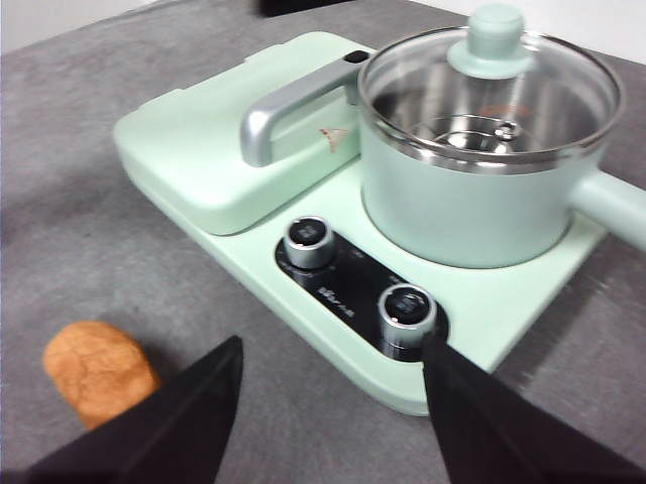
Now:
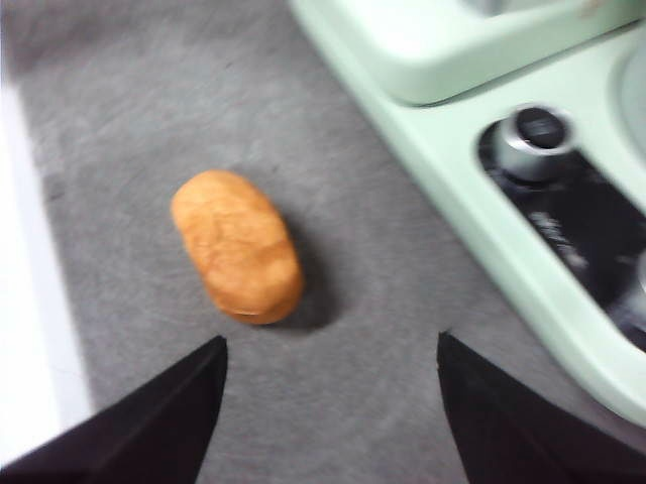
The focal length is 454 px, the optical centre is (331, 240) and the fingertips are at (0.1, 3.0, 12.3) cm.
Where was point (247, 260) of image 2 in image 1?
[110, 385]
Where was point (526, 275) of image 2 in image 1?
[318, 333]
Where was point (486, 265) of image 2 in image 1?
[302, 336]
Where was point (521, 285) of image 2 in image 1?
[318, 342]
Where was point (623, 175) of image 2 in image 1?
[374, 248]
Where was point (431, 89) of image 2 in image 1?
[235, 222]
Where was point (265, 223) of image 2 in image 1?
[123, 352]
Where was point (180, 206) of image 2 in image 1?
[50, 358]
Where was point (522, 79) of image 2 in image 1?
[302, 201]
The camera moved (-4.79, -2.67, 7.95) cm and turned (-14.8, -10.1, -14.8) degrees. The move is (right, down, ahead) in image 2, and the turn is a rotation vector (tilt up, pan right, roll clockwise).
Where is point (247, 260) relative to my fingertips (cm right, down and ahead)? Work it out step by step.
In image 1: (110, 385)
Lens distortion: small
Corrected for the turn = (110, 385) rotated by (14.8, 10.1, 14.8) degrees = (195, 214)
Parallax in x = 195 - 247 = -52 px
Pixels from centre = 195 - 331 = -136 px
Depth = (focal length * move right - pixels from centre * move ahead) / parallax = (454 * (-4.79) - (-136) * 7.95) / (-52) = (-2174.66 - (-1081.2)) / (-52) = -1093.46 / (-52) = 21.0 cm
Right of the camera = (x - centre x) * depth / focal length = (247 - 331) * 21.0 / 454 = -3.9 cm
Down from the camera = (y - centre y) * depth / focal length = (260 - 240) * 21.0 / 454 = 0.9 cm
From the fingertips = (right, down, depth) - fingertips = (-3.9, 0.9, 21.0) - (0.1, 3.0, 12.3) = (-4.0, -2.1, 8.7) cm
Between the fingers? no
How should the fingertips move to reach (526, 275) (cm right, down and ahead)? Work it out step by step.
In image 1: (318, 333)
Lens distortion: small
Corrected for the turn = (318, 333) rotated by (14.8, 10.1, 14.8) degrees = (389, 220)
Parallax in x = 389 - 526 = -137 px
Pixels from centre = 389 - 331 = 58 px
Depth = (focal length * move right - pixels from centre * move ahead) / parallax = (454 * (-4.79) - 58 * 7.95) / (-137) = (-2174.66 - 461.1) / (-137) = -2635.76 / (-137) = 19.2 cm
Right of the camera = (x - centre x) * depth / focal length = (526 - 331) * 19.2 / 454 = 8.2 cm
Down from the camera = (y - centre y) * depth / focal length = (275 - 240) * 19.2 / 454 = 1.5 cm
From the fingertips = (right, down, depth) - fingertips = (8.2, 1.5, 19.2) - (0.1, 3.0, 12.3) = (8.1, -1.5, 6.9) cm
Between the fingers? no
